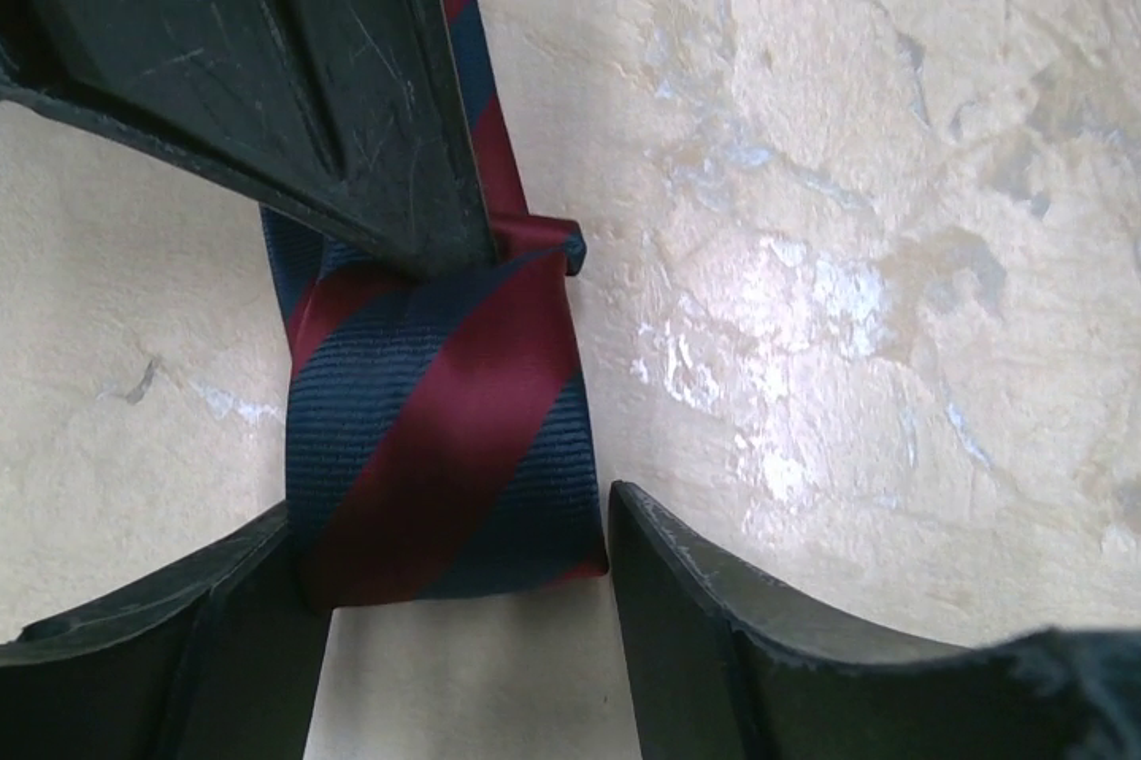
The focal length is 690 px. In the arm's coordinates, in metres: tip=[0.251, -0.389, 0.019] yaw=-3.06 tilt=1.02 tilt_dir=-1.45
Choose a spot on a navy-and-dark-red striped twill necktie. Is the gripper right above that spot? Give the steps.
Navy-and-dark-red striped twill necktie: pixel (443, 489)
Spot straight below the gripper: (476, 494)
Gap right in the picture ~ -0.003 m
Gap up in the picture ~ 0.000 m
Picture right, in the arm's axes = (cos(yaw), sin(yaw)) = (cos(-3.06), sin(-3.06)) = (-0.997, -0.082)
Picture up, in the arm's axes = (-sin(yaw), cos(yaw)) = (0.082, -0.997)
Move = gap right * picture right + gap up * picture up = -0.003 * (-0.997, -0.082) + 0.000 * (0.082, -0.997) = (0.003, 0.000) m
Target = tip + move = (0.251, -0.389) + (0.003, 0.000) = (0.254, -0.389) m
Distance to move = sqrt(0.003**2 + 0.000**2) = 0.003 m
Lined up (within 0.02 m)? 0.003 < 0.02, so yes
